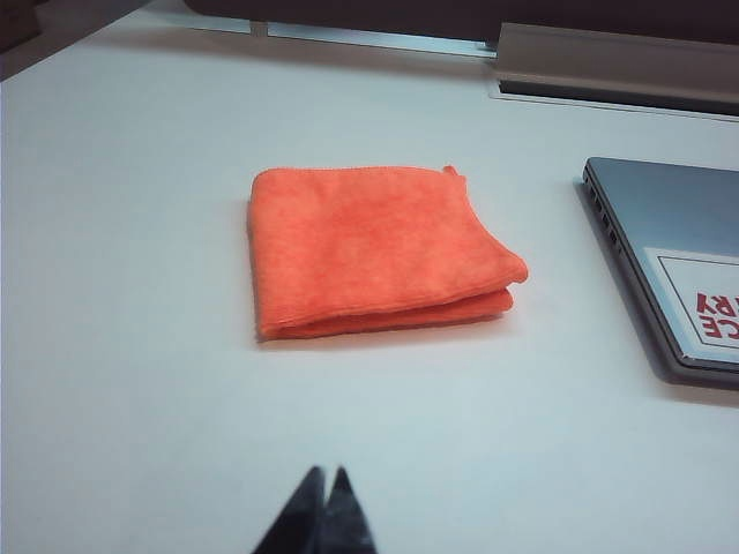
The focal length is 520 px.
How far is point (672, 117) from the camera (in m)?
0.589
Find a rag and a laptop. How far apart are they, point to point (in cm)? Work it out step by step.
Rag: pixel (375, 247), depth ≈ 31.6 cm
Laptop: pixel (676, 247), depth ≈ 33.8 cm
Gap across the image ≈ 19.2 cm
Depth gap = 33.8 - 31.6 = 2.2 cm
Total distance = √(gap across the image² + depth gap²) = √(19.2² + 2.2²) = 19.3 cm
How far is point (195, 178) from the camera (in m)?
0.408
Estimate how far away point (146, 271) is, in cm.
31.6
